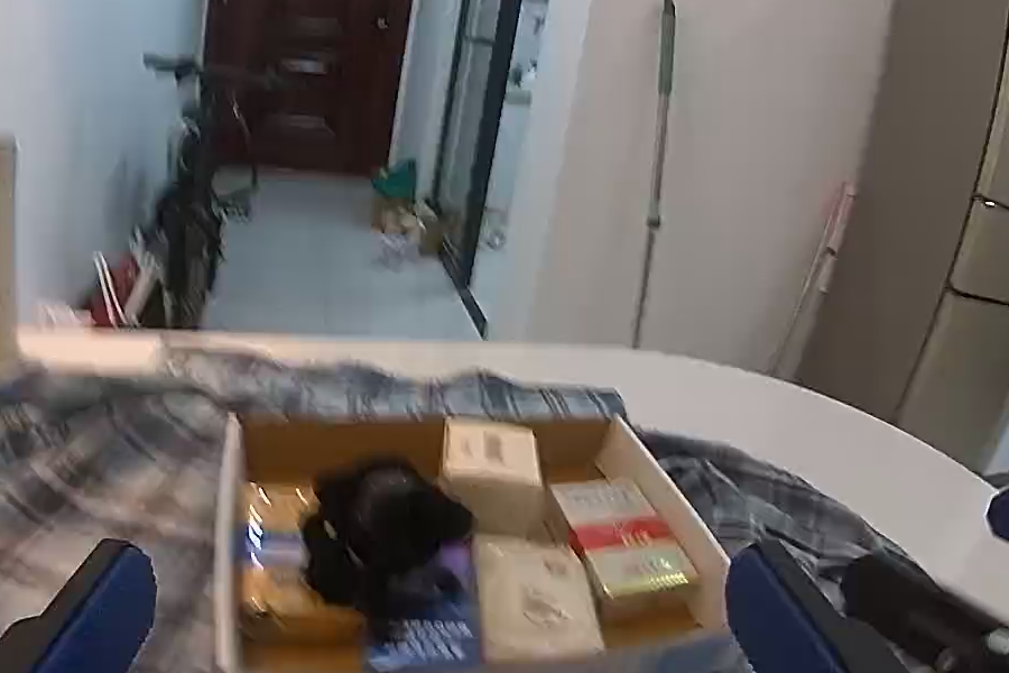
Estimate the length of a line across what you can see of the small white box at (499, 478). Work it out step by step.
Physical size ≈ 5.2 cm
Edges: (441, 473), (541, 483)
Size in the image = √((541 − 441)² + (483 − 473)²) = 100 px
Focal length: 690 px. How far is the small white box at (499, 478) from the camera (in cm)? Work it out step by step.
Distance from the camera = focal length × physical size / size in the image = 690 × 5.2 / 100 = 35.9 cm
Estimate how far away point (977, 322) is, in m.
1.416
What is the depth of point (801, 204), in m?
1.724
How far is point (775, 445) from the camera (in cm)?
52.6
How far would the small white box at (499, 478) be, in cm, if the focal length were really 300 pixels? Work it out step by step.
Distance from the camera = focal length × physical size / size in the image = 300 × 5.2 / 100 = 15.6 cm
